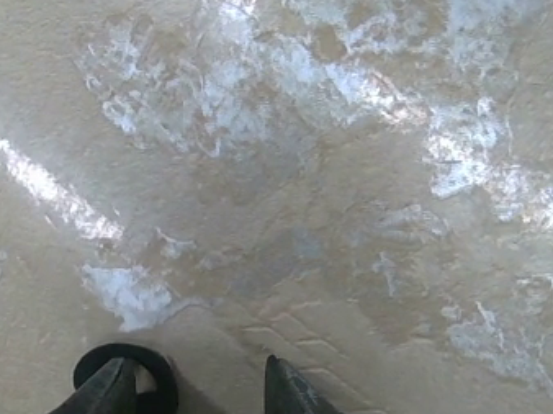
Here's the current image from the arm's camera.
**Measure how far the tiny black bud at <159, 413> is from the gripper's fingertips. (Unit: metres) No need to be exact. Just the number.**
0.02

